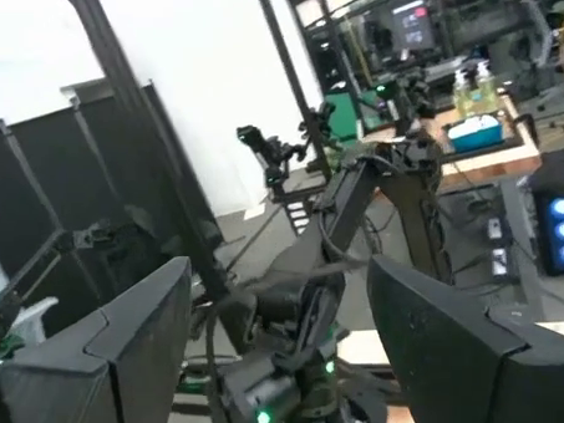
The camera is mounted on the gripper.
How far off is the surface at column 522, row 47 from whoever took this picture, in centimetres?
393.3 cm from the camera.
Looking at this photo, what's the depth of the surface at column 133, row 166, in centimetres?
Approximately 303.6 cm.
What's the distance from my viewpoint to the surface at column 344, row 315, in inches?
Maybe 90.7 in.
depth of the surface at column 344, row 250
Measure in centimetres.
41.9 cm, roughly.
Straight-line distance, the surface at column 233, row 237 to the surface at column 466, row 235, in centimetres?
That's roughly 245.6 cm.
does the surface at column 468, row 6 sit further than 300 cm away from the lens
Yep.
